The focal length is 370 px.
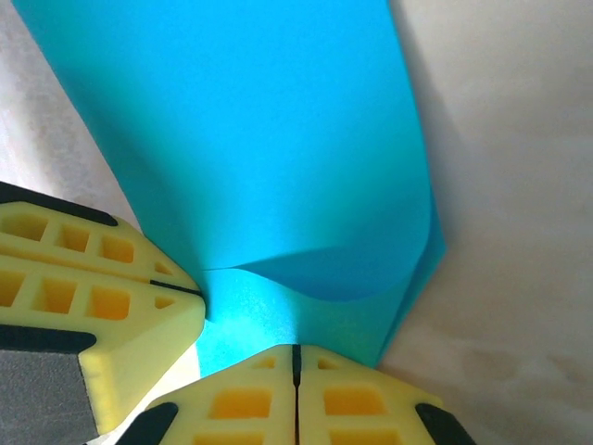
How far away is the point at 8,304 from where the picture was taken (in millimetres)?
84

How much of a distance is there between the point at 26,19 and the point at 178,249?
8.8 centimetres

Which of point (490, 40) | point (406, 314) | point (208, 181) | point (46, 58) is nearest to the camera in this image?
point (490, 40)

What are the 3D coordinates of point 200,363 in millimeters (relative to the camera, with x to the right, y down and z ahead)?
(-35, 50, 133)

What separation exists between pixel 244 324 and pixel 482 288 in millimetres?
67

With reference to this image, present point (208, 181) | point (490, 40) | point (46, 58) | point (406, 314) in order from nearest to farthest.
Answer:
point (490, 40), point (406, 314), point (208, 181), point (46, 58)

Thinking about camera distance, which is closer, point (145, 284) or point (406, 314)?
point (406, 314)

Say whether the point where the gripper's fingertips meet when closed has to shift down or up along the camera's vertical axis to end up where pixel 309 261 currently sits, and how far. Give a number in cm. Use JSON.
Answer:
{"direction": "up", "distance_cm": 2.8}

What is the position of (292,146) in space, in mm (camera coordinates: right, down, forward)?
(-1, -16, 72)

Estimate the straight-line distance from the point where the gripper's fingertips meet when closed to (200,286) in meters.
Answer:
0.040

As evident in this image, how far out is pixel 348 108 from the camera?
0.201 feet

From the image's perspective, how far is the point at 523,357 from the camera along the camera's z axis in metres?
0.059

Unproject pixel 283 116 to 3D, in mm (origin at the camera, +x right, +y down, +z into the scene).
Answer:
(-2, -21, 71)

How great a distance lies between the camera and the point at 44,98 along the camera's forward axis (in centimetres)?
13.4

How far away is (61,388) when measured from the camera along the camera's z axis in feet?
0.264

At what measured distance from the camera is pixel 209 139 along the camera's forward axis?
8.6cm

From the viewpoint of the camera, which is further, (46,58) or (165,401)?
(46,58)

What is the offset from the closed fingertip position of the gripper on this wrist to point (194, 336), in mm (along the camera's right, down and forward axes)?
(-32, -1, 19)

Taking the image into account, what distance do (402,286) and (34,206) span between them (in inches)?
4.01

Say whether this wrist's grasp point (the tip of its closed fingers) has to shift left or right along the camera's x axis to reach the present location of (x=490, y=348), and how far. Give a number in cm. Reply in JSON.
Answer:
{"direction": "right", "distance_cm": 3.3}

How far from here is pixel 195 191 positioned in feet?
0.321

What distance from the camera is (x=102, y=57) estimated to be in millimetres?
98

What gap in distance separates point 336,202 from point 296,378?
1.42 inches

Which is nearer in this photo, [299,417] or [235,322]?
[299,417]

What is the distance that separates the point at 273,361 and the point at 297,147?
4.7 cm

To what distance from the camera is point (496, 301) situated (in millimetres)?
59

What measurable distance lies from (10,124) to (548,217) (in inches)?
8.17
